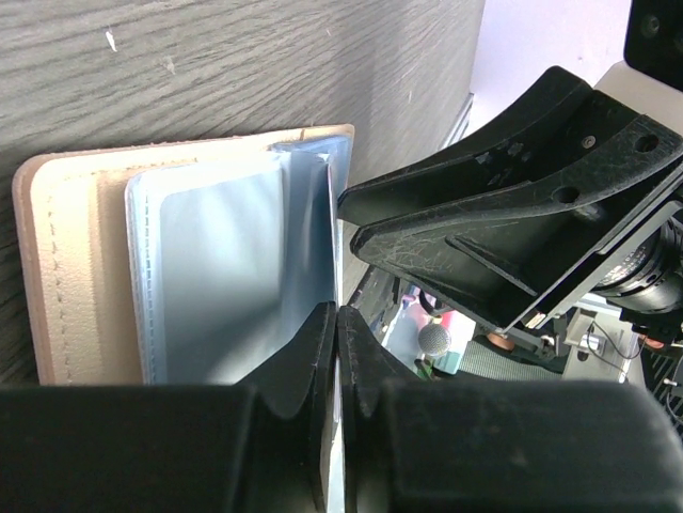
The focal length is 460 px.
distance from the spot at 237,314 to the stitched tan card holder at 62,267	2 in
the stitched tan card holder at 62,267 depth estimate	3 in
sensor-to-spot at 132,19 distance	3 in
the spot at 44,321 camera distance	3 in
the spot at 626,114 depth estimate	7 in
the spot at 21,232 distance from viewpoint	3 in
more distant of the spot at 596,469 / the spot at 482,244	the spot at 482,244
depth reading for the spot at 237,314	5 in
